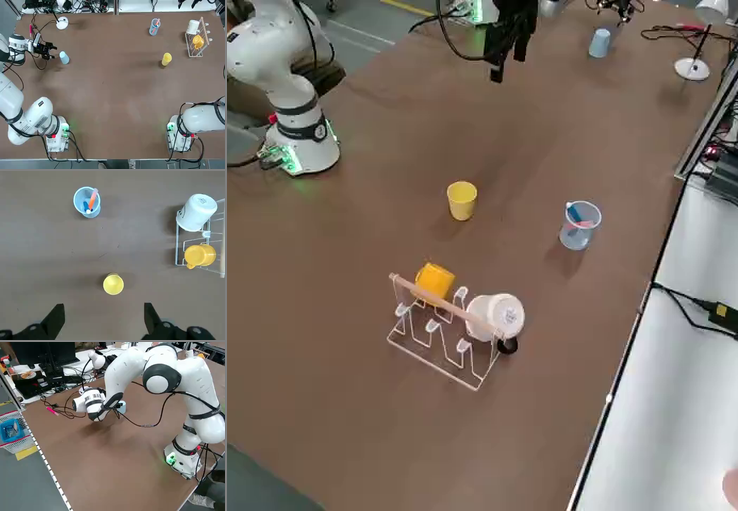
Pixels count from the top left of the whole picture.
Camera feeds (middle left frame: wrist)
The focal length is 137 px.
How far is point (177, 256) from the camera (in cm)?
57.5
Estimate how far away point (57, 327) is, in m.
0.123
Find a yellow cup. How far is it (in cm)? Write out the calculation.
Pixel: (113, 284)
Edge pixels: (105, 291), (120, 277)
Apparent size = sqrt((120 - 105)**2 + (291 - 277)**2) = 21 px
Actual size ~ 7.7 cm
Distance from the camera = focal length * actual size / apparent size = 137 * 7.7 / 21 = 50.2 cm
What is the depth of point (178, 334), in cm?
9.2
